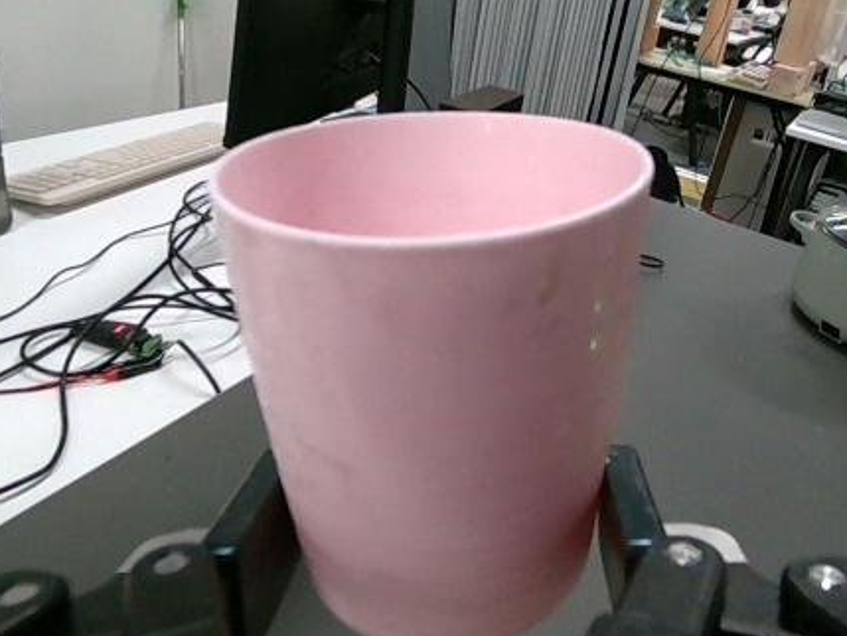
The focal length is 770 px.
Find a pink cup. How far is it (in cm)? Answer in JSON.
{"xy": [435, 267], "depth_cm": 9.2}
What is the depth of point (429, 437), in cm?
10.4
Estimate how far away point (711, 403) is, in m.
0.84
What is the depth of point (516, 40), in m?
2.68
